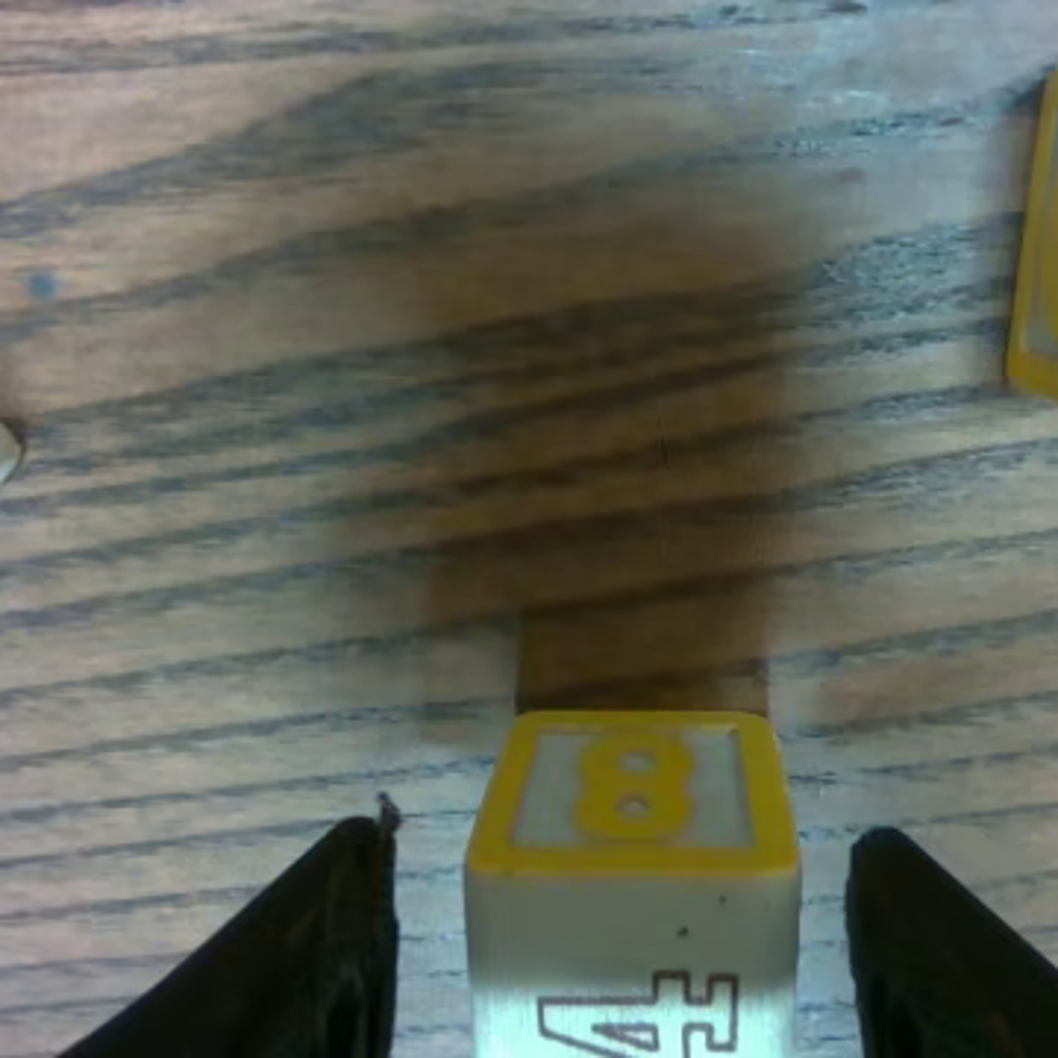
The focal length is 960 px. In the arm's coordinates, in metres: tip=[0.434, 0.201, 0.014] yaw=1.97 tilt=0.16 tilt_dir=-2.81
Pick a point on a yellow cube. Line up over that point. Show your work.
Yellow cube: pixel (633, 853)
Going straight down, the gripper lands at: (644, 875)
Gap right in the picture ≈ -0.001 m
Gap up in the picture ≈ 0.008 m
Picture right, in the arm's axes = (cos(yaw), sin(yaw)) = (cos(1.97), sin(1.97)) = (-0.389, 0.921)
Picture up, in the arm's axes = (-sin(yaw), cos(yaw)) = (-0.921, -0.389)
Move = gap right × picture right + gap up × picture up = -0.001 × (-0.389, 0.921) + 0.008 × (-0.921, -0.389) = (-0.007, -0.004) m
New position = tip + move = (0.434, 0.201) + (-0.007, -0.004) = (0.427, 0.197) m
Length of the move = √((-0.007)² + (-0.004)²) = 0.008 m
Lined up before the move (within 0.02 m)? 0.008 < 0.02, so yes
